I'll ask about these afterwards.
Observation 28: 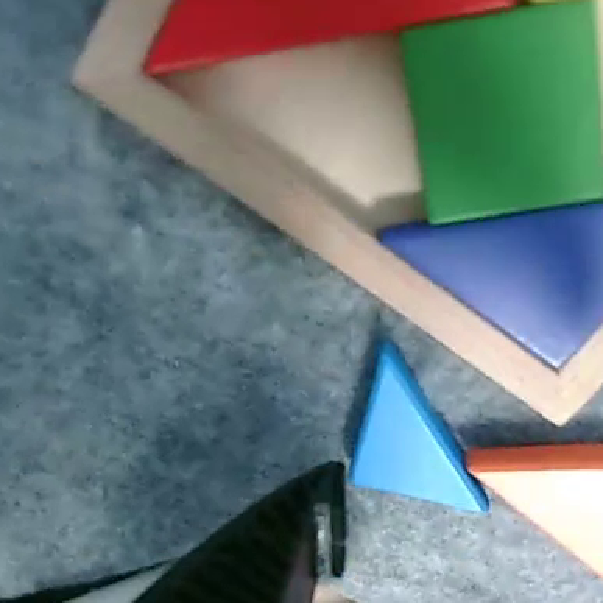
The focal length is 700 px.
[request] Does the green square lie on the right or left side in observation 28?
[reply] right
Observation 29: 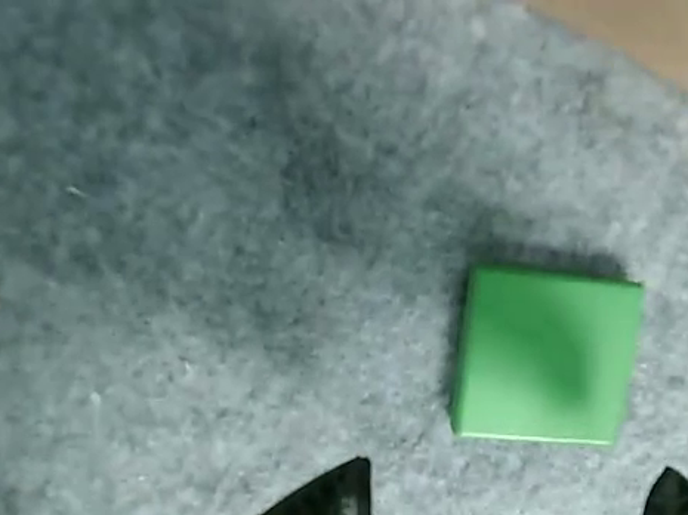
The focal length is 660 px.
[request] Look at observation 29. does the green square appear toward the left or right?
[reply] right
